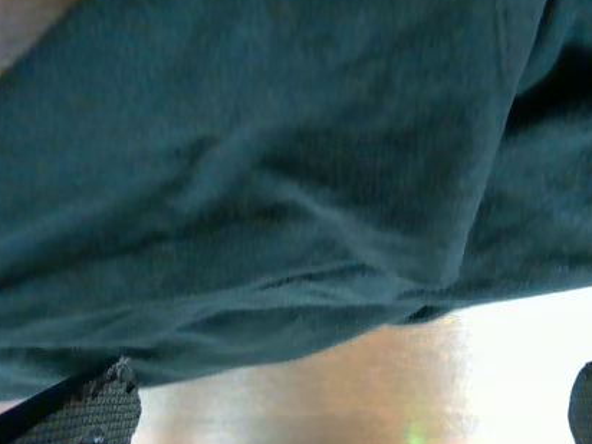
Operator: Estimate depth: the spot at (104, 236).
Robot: I'd say 20.5 centimetres.
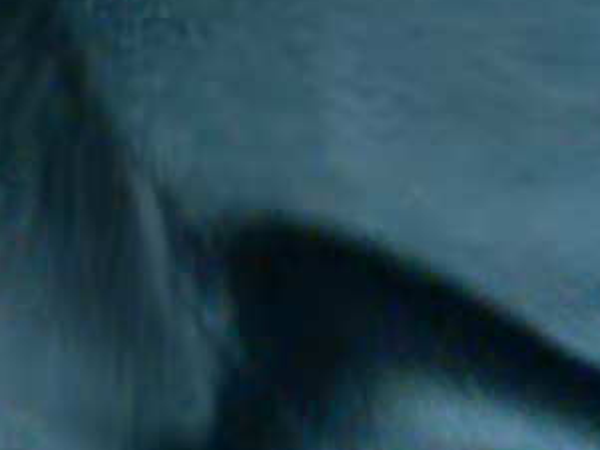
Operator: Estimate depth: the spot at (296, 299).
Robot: I'd say 9.9 centimetres.
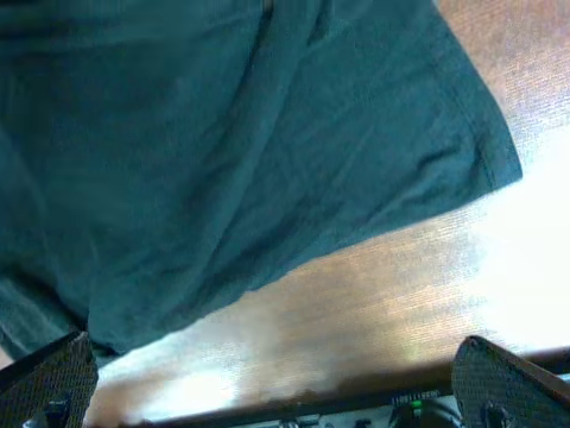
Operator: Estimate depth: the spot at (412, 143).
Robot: I'd say 32.0 centimetres.
